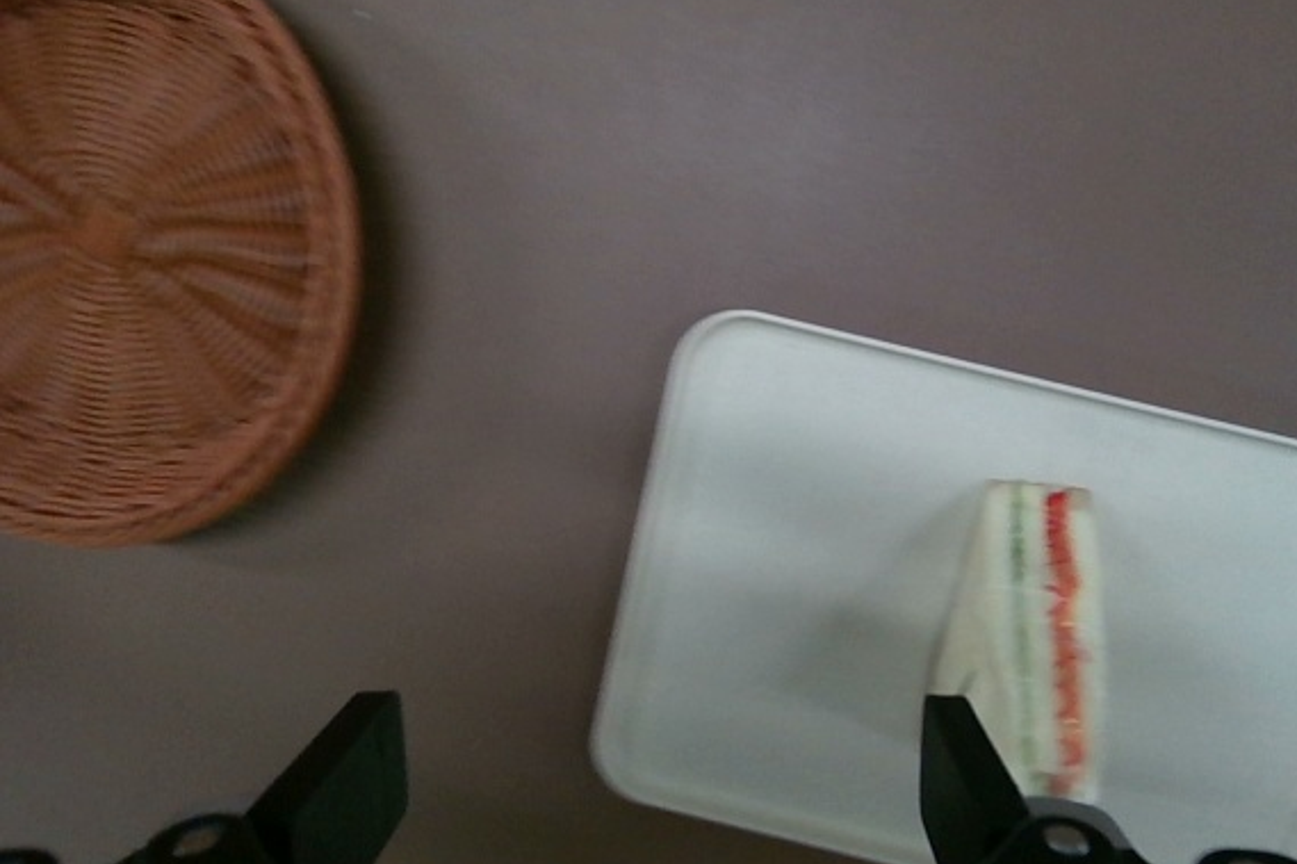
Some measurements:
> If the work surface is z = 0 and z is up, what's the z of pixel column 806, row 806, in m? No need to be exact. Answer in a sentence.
It's 0.00 meters up.
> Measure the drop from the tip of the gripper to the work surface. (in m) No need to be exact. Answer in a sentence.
I'd estimate 0.28 meters.
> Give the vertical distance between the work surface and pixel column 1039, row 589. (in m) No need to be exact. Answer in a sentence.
It's 0.05 meters up.
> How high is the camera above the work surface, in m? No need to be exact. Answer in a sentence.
It's 0.43 meters up.
